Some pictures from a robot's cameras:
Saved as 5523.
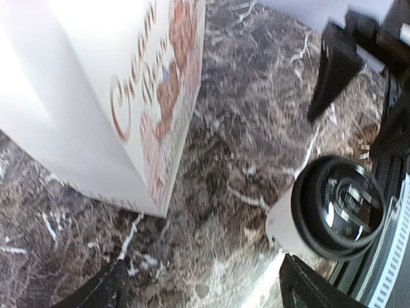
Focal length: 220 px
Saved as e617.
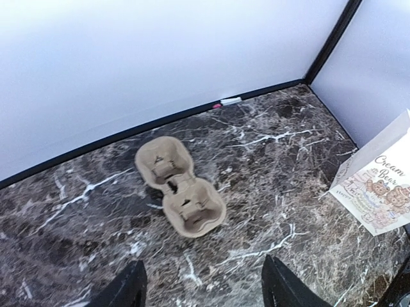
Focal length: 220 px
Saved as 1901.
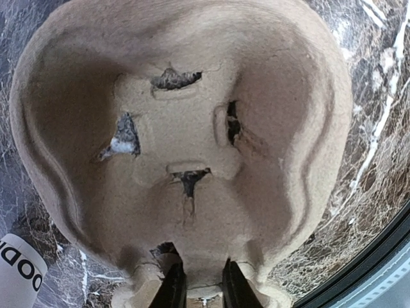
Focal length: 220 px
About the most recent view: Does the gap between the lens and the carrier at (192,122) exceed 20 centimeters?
No

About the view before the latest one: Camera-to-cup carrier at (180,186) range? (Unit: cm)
41.1 centimeters

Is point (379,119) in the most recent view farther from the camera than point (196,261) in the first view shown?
No

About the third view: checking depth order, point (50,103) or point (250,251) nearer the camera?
Point (50,103)

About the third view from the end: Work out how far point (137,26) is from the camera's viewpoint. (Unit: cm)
8.6 centimeters

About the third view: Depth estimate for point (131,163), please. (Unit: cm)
10.4 centimeters

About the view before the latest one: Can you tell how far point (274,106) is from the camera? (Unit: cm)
61.7 centimeters

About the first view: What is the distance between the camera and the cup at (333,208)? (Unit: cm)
13.0 centimeters

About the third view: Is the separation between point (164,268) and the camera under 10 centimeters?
Yes

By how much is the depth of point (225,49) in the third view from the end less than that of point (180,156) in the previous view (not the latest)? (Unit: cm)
7.0 centimeters

